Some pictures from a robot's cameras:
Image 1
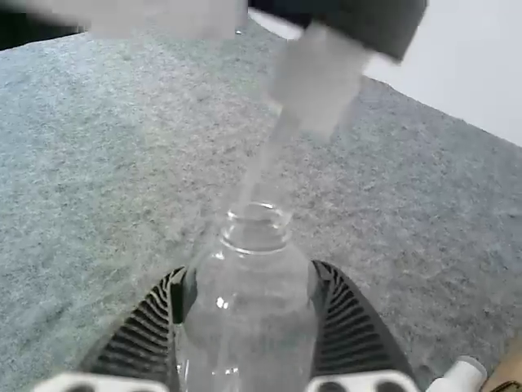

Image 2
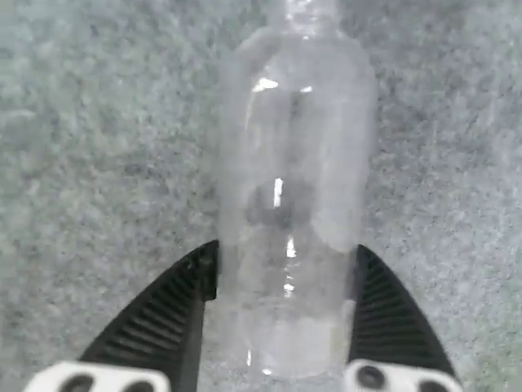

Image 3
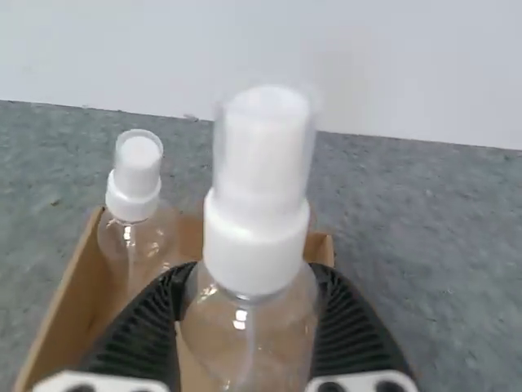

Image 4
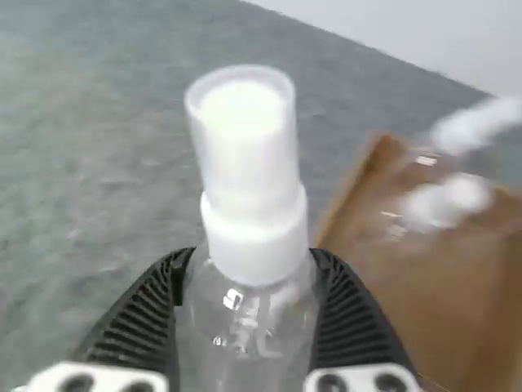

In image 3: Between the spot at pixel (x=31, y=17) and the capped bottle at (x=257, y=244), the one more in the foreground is the capped bottle at (x=257, y=244).
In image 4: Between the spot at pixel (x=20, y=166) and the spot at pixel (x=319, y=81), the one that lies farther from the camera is the spot at pixel (x=319, y=81).
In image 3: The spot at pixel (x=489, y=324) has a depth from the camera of 0.336 metres.
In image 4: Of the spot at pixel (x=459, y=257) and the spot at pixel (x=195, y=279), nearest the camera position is the spot at pixel (x=195, y=279).
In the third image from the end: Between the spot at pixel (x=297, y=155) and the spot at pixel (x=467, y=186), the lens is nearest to the spot at pixel (x=297, y=155).
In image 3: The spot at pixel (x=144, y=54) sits 0.404 metres from the camera.
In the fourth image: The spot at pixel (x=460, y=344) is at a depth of 0.311 metres.
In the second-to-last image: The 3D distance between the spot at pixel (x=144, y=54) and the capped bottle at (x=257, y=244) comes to 0.375 metres.
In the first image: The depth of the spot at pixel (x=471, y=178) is 0.364 metres.
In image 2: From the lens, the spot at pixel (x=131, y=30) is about 0.112 metres away.
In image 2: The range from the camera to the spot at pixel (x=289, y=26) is 0.111 metres.
